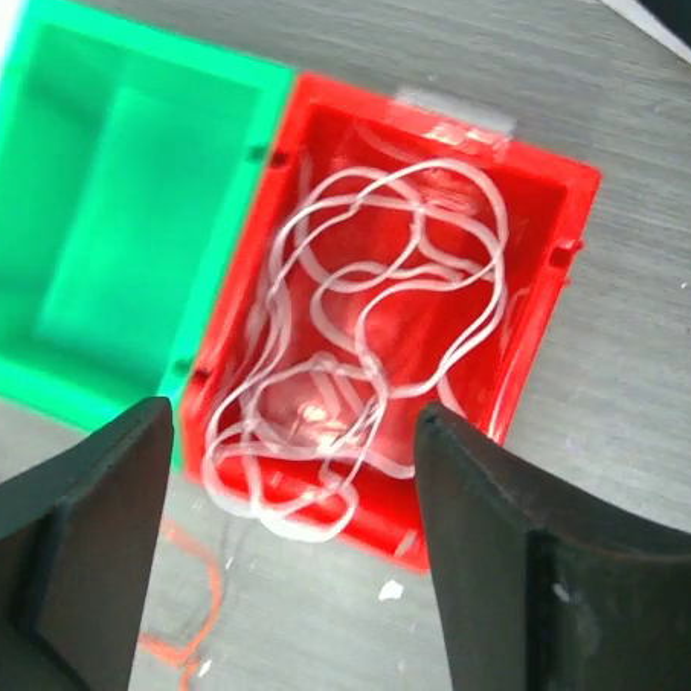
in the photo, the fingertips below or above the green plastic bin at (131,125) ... below
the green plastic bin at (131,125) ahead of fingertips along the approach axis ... 22.1 centimetres
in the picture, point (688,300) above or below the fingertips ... above
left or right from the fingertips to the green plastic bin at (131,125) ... left
